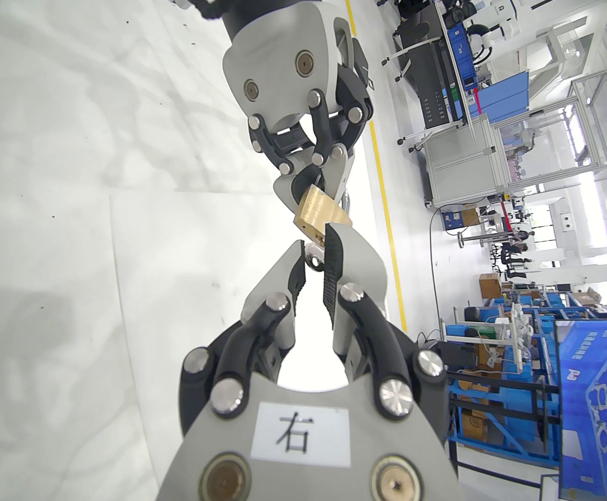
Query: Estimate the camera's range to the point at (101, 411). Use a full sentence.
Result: The camera sees the point at (101, 411) at a depth of 0.16 metres.
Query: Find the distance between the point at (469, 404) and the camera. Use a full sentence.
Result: In camera coordinates, the point at (469, 404) has a depth of 1.96 metres.
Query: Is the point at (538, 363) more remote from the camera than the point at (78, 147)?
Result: Yes.
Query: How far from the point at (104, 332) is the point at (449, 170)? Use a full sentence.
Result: The 3D distance between the point at (449, 170) and the point at (104, 332) comes to 3.35 metres.
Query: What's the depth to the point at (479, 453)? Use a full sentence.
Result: The estimated depth of the point at (479, 453) from the camera is 2.17 metres.
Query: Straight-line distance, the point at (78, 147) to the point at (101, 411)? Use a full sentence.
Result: Measured point to point, the point at (78, 147) and the point at (101, 411) are 0.20 metres apart.
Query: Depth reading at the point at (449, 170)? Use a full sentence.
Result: The point at (449, 170) appears at a camera distance of 2.69 metres.
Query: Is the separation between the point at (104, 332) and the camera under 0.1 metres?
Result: No.
